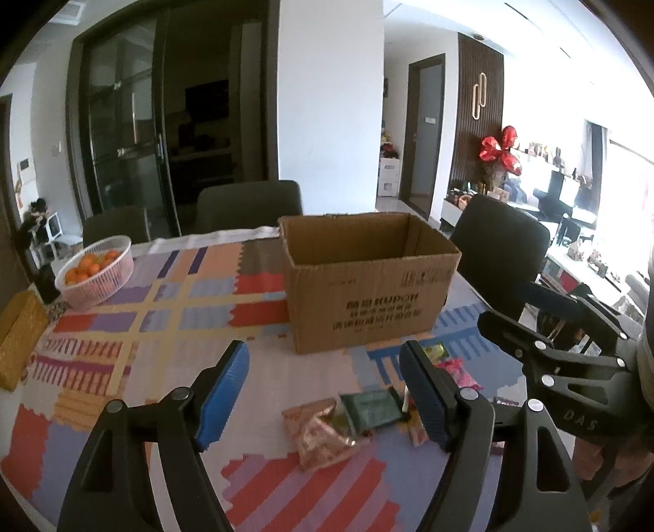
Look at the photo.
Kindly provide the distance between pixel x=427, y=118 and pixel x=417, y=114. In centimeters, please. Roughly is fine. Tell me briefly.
The distance is about 16 cm.
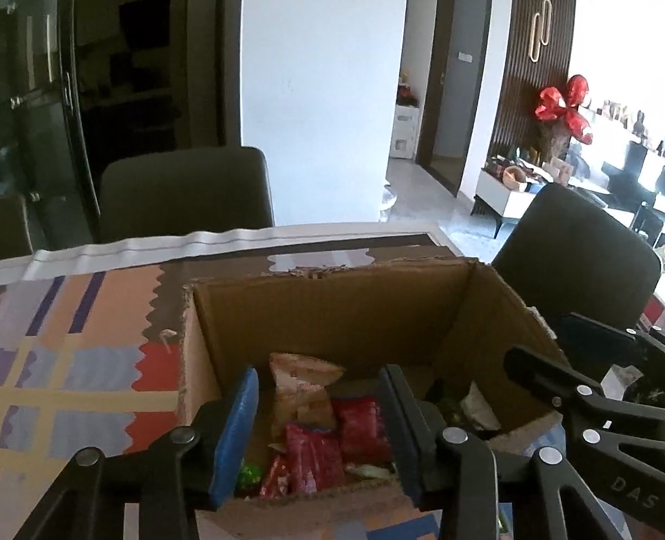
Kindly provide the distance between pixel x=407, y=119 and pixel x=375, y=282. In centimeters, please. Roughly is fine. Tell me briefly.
The distance is about 339 cm.
